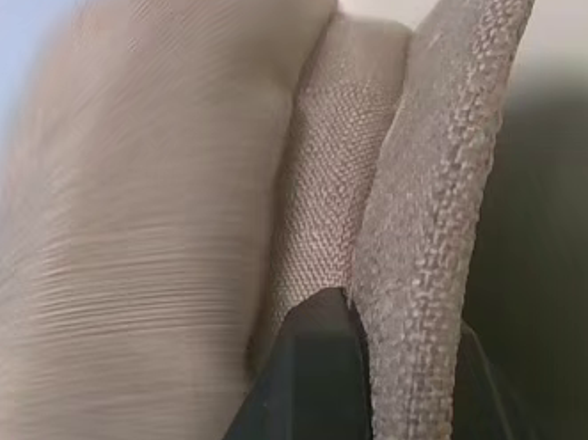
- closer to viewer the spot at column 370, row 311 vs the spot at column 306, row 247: The spot at column 370, row 311.
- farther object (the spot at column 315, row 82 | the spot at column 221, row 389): The spot at column 315, row 82.
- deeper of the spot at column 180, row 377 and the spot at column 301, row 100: The spot at column 301, row 100.
